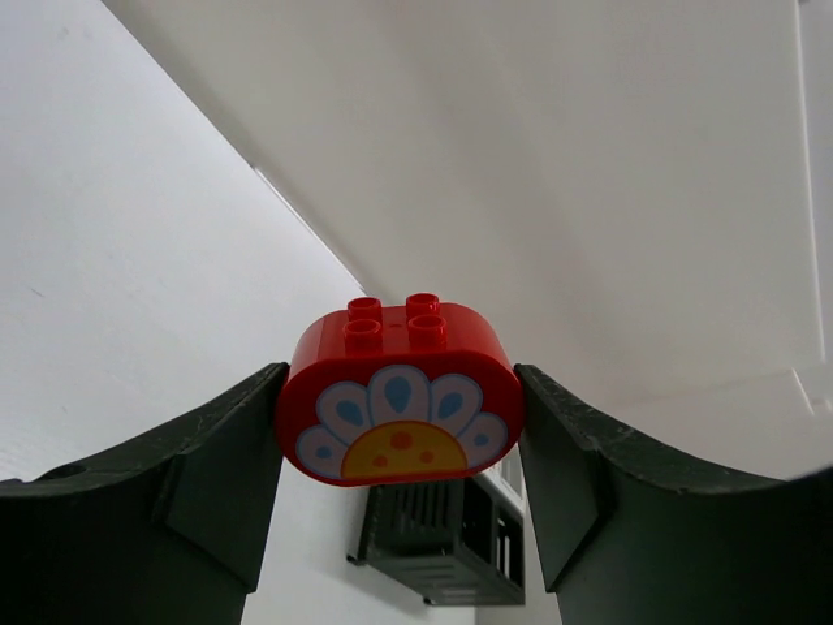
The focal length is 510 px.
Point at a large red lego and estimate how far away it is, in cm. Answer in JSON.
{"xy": [400, 393], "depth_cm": 12.2}
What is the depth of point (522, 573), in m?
0.619
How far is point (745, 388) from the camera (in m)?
0.823
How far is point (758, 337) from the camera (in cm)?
75.4
